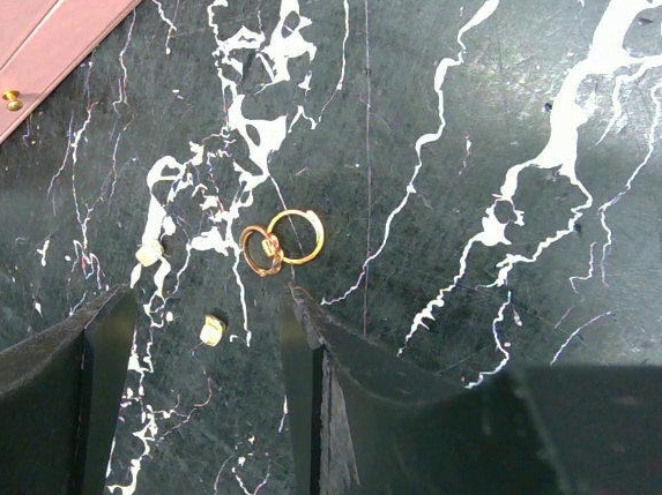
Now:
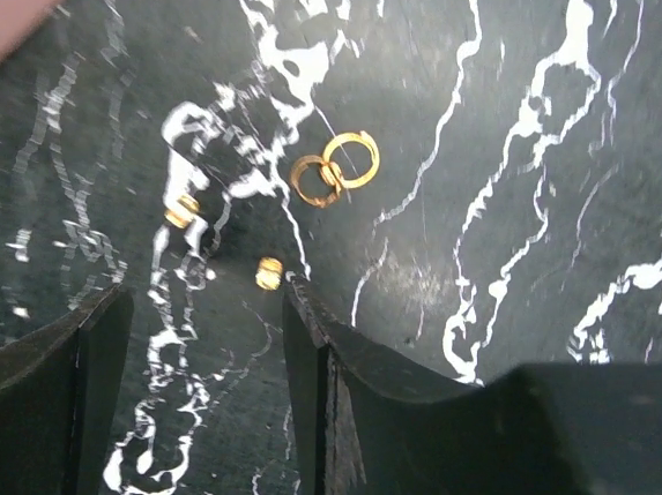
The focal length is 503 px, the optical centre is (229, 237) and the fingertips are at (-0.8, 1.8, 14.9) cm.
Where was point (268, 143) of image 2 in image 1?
[227, 204]
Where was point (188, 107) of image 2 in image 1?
[167, 159]
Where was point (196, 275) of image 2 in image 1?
[158, 313]
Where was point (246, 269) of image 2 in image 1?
[196, 320]
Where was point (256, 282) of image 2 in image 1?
[201, 337]
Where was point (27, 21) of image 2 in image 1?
[59, 68]
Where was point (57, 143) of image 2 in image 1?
[74, 173]
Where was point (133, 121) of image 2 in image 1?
[126, 164]
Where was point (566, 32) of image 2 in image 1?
[550, 134]
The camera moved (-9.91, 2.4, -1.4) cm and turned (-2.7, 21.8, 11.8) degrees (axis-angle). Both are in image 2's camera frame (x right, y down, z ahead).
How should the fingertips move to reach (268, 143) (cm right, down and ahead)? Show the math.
Match in image 1: (227, 204)
Lens distortion: small
Corrected for the turn = (227, 204) rotated by (2.7, -21.8, -11.8) degrees = (16, 199)
Disparity in x = 16 - 268 = -252 px
Pixels from centre = 16 - 229 = -213 px
Depth = (focal length * move right - pixels from centre * move ahead) / disparity = (503 * (-9.91) - (-213) * (-1.4)) / (-252) = (-4984.73 - 298.2) / (-252) = -5282.93 / (-252) = 21.0 cm
Right of the camera = (x - centre x) * depth / focal length = (268 - 229) * 21.0 / 503 = 1.6 cm
Down from the camera = (y - centre y) * depth / focal length = (143 - 237) * 21.0 / 503 = -3.9 cm
From the fingertips = (right, down, depth) - fingertips = (1.6, -3.9, 21.0) - (-0.8, 1.8, 14.9) = (2.4, -5.7, 6.1) cm
Between the fingers? no
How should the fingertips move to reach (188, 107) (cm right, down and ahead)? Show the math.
Match in image 1: (167, 159)
Lens distortion: small
Corrected for the turn = (167, 159) rotated by (2.7, -21.8, -11.8) degrees = (-69, 160)
Disparity in x = -69 - 188 = -257 px
Pixels from centre = -69 - 229 = -298 px
Depth = (focal length * move right - pixels from centre * move ahead) / disparity = (503 * (-9.91) - (-298) * (-1.4)) / (-257) = (-4984.73 - 417.2) / (-257) = -5401.93 / (-257) = 21.0 cm
Right of the camera = (x - centre x) * depth / focal length = (188 - 229) * 21.0 / 503 = -1.7 cm
Down from the camera = (y - centre y) * depth / focal length = (107 - 237) * 21.0 / 503 = -5.4 cm
From the fingertips = (right, down, depth) - fingertips = (-1.7, -5.4, 21.0) - (-0.8, 1.8, 14.9) = (-0.9, -7.2, 6.1) cm
Between the fingers? no
